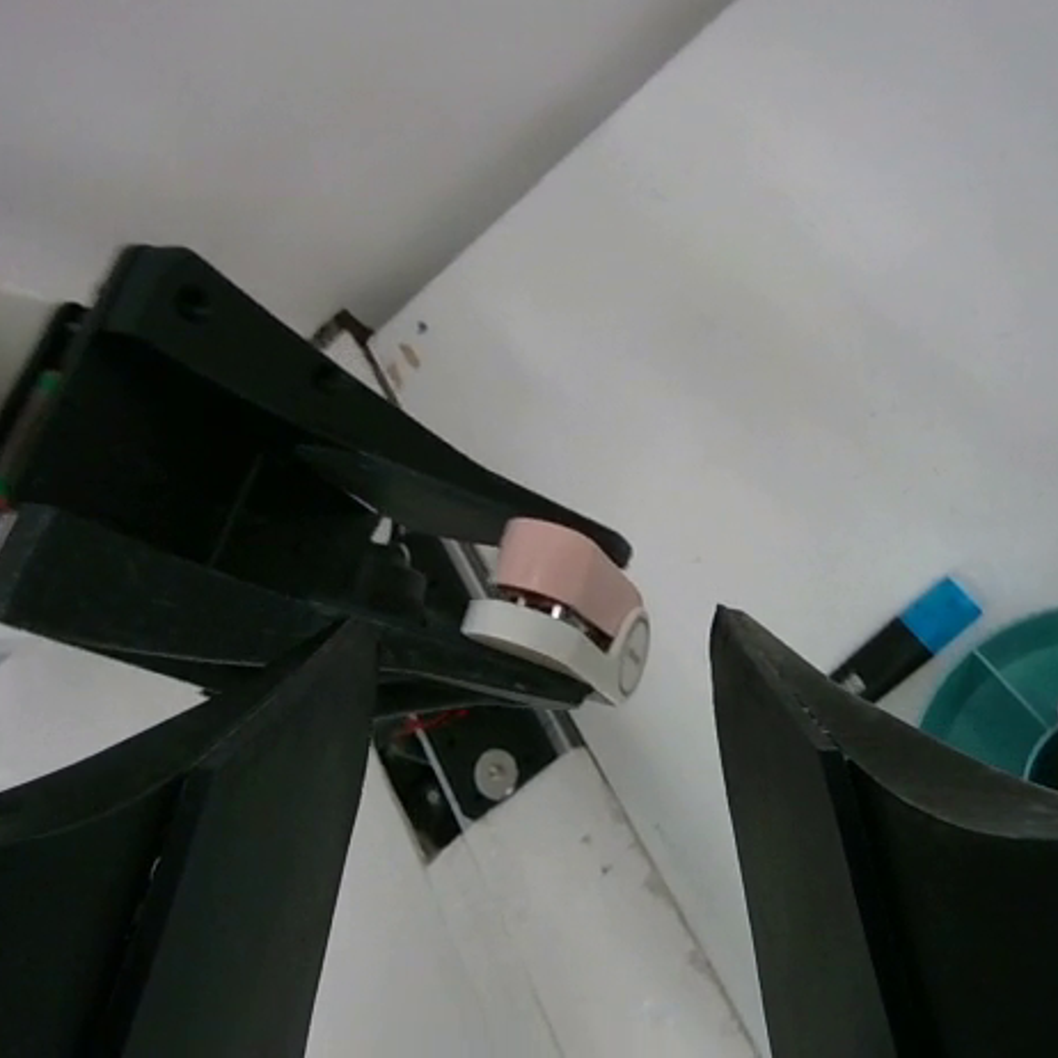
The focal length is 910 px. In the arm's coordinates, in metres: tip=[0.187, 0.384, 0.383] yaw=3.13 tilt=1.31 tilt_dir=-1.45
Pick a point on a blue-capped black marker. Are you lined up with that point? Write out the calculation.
Blue-capped black marker: at (944, 610)
Going straight down, the gripper lands at: (901, 809)
Gap right in the image: about 0.037 m
Gap up in the image: about 0.090 m
Image right, in the arm's axes = (cos(yaw), sin(yaw)) = (cos(3.13), sin(3.13)) = (-1.000, 0.012)
Image up, in the arm's axes = (-sin(yaw), cos(yaw)) = (-0.012, -1.000)
Move = gap right * image right + gap up * image up = 0.037 * (-1.000, 0.012) + 0.090 * (-0.012, -1.000) = (-0.038, -0.090) m
Target = tip + move = (0.187, 0.384) + (-0.038, -0.090) = (0.149, 0.294) m
Distance to move = sqrt((-0.038)^2 + (-0.090)^2) = 0.098 m
Lined up (within 0.02 m)? 0.098 >= 0.02, so no
